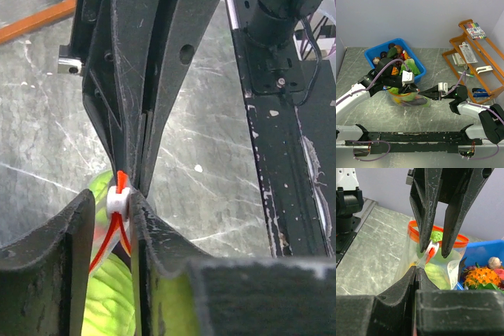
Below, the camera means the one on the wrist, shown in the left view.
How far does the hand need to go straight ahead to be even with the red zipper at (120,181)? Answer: It's 0.9 centimeters.
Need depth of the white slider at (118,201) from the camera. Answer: Close to 14.5 centimeters.
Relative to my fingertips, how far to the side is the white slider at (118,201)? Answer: About 0.4 centimeters right.
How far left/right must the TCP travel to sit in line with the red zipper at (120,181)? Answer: Just about 0.4 centimeters right.
